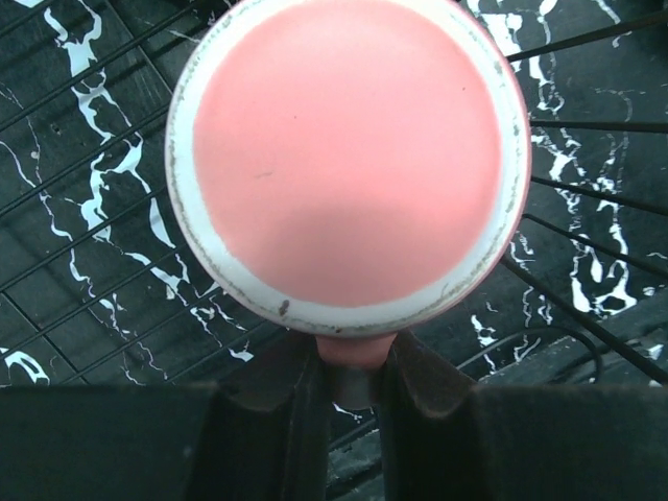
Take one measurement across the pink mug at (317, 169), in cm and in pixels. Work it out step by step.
Real size ≈ 5.6 cm
Endpoints: (166, 169), (528, 169)
Size in the image = 528 − 166 = 362 px
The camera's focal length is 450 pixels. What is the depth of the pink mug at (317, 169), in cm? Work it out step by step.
Depth = focal length × real size ÷ size in the image = 450 × 5.6 ÷ 362 = 7.0 cm
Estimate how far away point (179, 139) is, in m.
0.070
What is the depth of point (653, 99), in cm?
24.5
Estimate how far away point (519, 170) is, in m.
0.068
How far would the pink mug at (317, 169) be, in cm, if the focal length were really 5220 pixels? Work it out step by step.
Depth = focal length × real size ÷ size in the image = 5220 × 5.6 ÷ 362 = 80.8 cm
